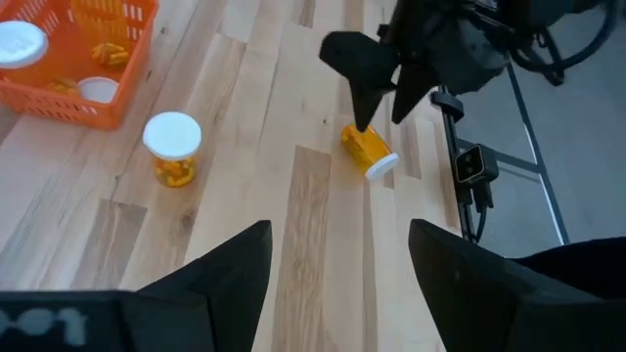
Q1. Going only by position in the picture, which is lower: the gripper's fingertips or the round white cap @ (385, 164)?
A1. The gripper's fingertips.

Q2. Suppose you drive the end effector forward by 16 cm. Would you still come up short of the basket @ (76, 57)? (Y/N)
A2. Y.

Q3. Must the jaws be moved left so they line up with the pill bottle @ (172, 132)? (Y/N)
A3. Y.

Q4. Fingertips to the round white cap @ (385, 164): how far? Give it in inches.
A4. About 10.8 in.

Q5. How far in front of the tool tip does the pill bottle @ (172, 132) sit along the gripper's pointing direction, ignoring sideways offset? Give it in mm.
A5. About 164 mm.

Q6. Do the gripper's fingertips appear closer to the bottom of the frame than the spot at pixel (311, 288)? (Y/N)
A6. N.

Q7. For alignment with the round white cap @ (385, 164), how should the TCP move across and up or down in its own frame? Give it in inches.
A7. Right 2.8 in, down 2.2 in.

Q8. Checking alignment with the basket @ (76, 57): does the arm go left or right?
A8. Left.

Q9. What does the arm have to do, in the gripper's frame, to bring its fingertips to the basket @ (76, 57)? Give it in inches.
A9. Left 10.4 in, up 2.5 in, forward 10.2 in.

